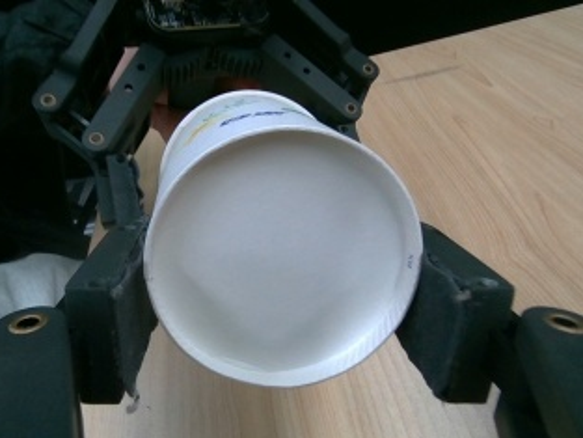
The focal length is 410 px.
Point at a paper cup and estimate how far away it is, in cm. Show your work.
Position in the image: (284, 239)
Edge pixels: (153, 217), (418, 268)
Size in pixels = sqrt((418 - 153)^2 + (268 - 217)^2) = 270 px
Physical size: about 5.3 cm
Depth = focal length * physical size / size in pixels = 410 * 5.3 / 270 = 8.0 cm
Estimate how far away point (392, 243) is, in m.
0.080
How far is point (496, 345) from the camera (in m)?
0.069
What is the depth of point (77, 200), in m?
0.391
